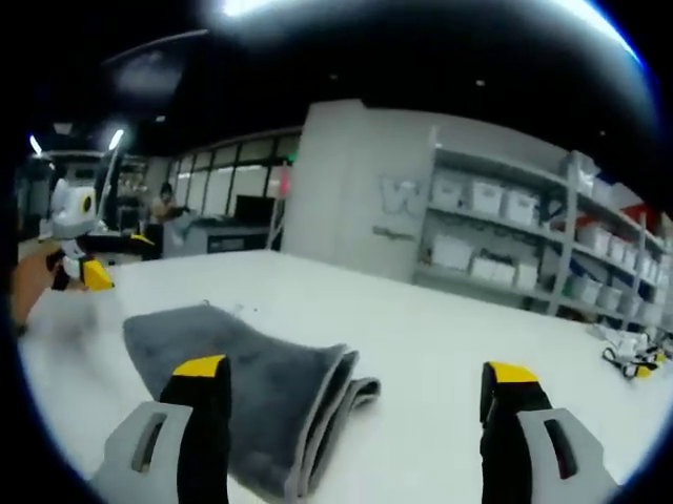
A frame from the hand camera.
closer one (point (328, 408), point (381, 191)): point (328, 408)
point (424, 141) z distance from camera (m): 2.30
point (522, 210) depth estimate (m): 1.49
